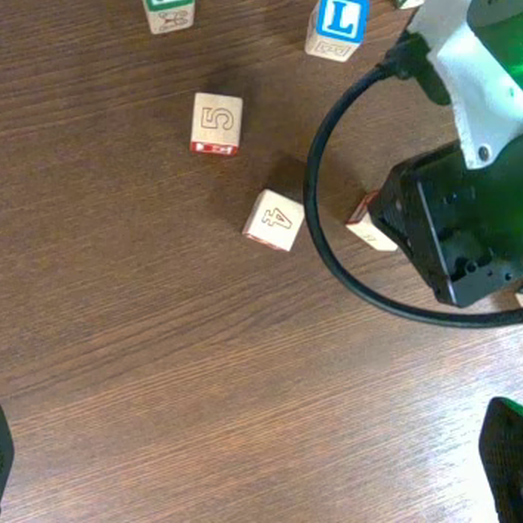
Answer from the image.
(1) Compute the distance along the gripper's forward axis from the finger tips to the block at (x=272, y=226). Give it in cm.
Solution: Roughly 21.0 centimetres
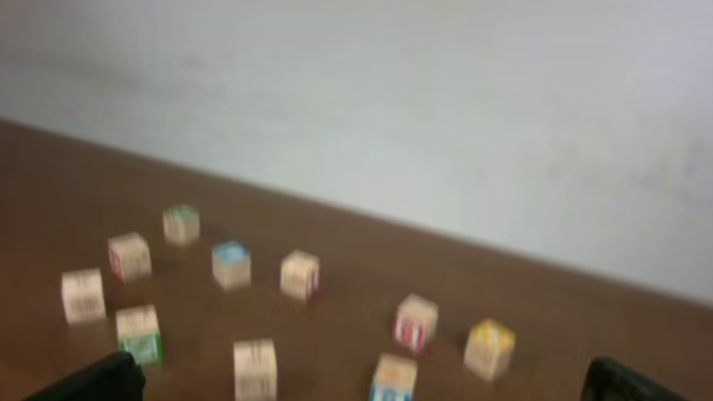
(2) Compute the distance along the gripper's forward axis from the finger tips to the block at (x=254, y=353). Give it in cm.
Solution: Roughly 20.4 centimetres
